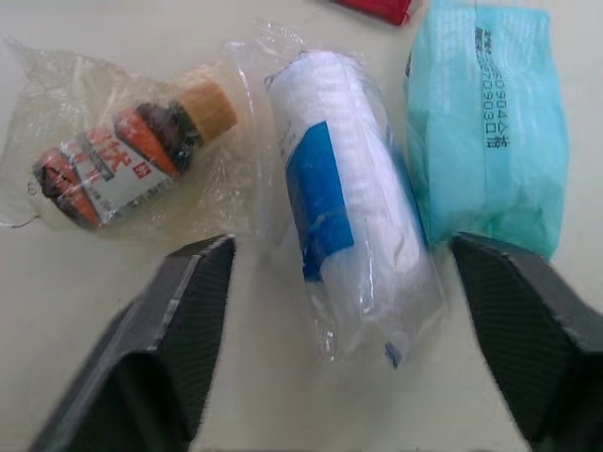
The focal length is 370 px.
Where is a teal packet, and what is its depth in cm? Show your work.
Position in the image: (491, 122)
Edge pixels: (408, 131), (566, 131)
Apparent span = 566 - 408 = 158 px
Actual span ≈ 4.8 cm
Depth = focal length · actual span / apparent span = 370 · 4.8 / 158 = 11.2 cm
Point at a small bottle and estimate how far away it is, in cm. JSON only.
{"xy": [132, 166], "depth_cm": 11.8}
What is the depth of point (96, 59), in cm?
15.4
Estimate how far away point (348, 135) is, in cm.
10.6
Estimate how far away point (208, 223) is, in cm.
12.6
